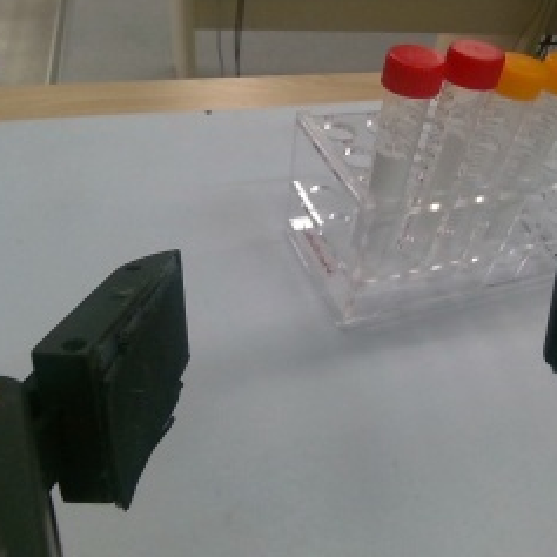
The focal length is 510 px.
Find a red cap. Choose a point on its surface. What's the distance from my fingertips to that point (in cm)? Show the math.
Where the fingertips would meet: pixel (357, 309), depth ≈ 11.4 cm
Red cap: pixel (412, 64), depth ≈ 17.3 cm
Forward = object depth − fingertip depth = 17.3 − 11.4 = 5.9 cm
Right of the fingertips ≈ 2.4 cm
Down from the fingertips ≈ -7.9 cm
Distance = √(forward² + right² + down²) = √(5.9² + 2.4² + (-7.9)²) = 10.1 cm
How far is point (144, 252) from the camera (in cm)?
27.3
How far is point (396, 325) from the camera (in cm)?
25.5
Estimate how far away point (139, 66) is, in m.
2.036
